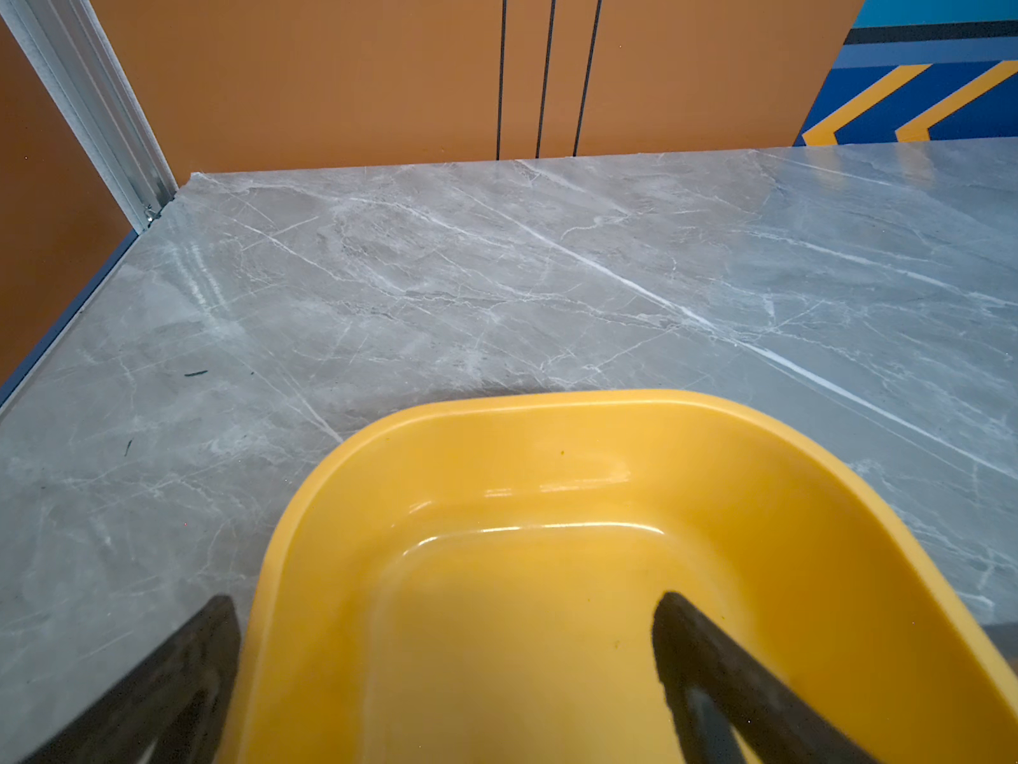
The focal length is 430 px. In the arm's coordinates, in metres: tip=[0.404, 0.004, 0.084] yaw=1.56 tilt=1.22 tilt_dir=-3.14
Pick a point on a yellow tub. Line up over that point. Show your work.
Yellow tub: at (482, 545)
Where the gripper would land: (451, 687)
Gap right in the image: about 0.014 m
Gap up in the image: about 0.045 m
Image right, in the arm's axes = (cos(yaw), sin(yaw)) = (cos(1.56), sin(1.56)) = (0.011, 1.000)
Image up, in the arm's axes = (-sin(yaw), cos(yaw)) = (-1.000, 0.011)
Move = gap right * image right + gap up * image up = 0.014 * (0.011, 1.000) + 0.045 * (-1.000, 0.011) = (-0.045, 0.014) m
New position = tip + move = (0.404, 0.004) + (-0.045, 0.014) = (0.359, 0.018) m
Length of the move = sqrt((-0.045)^2 + 0.014^2) = 0.047 m
Already lined up (within 0.02 m)? 0.047 >= 0.02, so no
